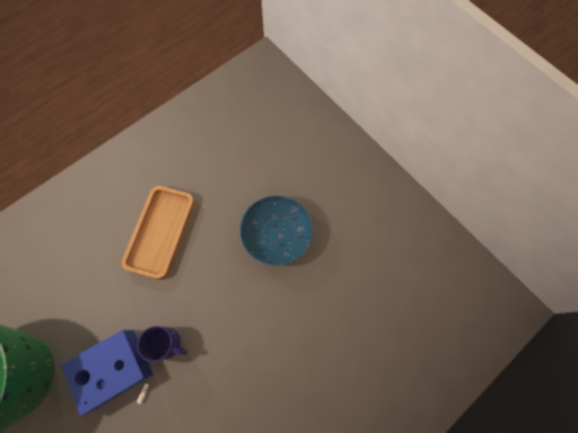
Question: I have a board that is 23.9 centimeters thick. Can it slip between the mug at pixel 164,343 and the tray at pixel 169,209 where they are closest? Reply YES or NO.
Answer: NO.

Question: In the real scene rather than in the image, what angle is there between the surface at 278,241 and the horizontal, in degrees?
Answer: 0

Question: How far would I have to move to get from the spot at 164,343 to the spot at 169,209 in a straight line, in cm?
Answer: 32.8

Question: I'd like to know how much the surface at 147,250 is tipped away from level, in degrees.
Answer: 0

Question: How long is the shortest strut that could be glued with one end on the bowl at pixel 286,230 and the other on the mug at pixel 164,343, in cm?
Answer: 24.2

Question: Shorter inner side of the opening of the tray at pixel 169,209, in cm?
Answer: 9.5

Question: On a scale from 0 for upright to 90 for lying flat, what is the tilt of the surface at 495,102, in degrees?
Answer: 0

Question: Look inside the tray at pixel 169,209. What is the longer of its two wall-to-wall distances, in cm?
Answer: 20.7

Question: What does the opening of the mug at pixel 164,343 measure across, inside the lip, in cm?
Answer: 6.8

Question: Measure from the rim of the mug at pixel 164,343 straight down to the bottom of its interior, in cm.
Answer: 7.2

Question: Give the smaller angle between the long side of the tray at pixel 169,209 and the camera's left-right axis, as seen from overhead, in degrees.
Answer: 75

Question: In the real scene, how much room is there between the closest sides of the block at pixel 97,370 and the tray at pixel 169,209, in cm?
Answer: 12.6

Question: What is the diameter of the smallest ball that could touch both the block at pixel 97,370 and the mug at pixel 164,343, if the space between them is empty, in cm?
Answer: 1.5

